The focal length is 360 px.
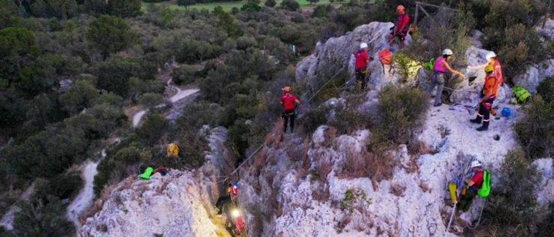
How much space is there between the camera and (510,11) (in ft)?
53.3

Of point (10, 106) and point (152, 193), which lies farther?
point (10, 106)

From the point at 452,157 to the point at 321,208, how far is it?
14.7 feet

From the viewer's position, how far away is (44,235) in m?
20.4

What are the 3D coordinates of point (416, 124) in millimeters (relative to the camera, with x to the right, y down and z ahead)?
(4729, 199, 12328)

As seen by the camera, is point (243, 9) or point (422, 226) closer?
point (422, 226)

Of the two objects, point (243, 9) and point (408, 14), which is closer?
point (408, 14)

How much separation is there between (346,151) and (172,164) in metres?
7.36

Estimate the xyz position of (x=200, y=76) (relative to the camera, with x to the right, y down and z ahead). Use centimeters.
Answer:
(-887, -490, 4209)

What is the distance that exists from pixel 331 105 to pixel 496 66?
555 cm

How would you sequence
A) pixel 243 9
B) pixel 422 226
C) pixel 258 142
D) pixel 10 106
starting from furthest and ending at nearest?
pixel 243 9 → pixel 10 106 → pixel 258 142 → pixel 422 226

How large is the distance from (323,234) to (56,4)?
78.4 metres

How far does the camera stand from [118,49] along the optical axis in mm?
50469

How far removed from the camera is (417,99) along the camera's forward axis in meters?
12.2

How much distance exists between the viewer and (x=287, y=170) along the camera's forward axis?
42.9 ft

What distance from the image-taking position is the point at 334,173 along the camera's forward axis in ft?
38.8

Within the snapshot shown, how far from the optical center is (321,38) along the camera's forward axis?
2722cm

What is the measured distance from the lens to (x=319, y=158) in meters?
12.4

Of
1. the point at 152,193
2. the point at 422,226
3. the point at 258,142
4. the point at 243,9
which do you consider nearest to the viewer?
the point at 422,226

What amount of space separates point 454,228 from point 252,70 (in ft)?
90.6

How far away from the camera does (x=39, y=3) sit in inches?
2756

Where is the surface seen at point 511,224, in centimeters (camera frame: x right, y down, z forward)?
(666, 301, 1030)

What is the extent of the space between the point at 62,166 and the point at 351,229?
2540cm
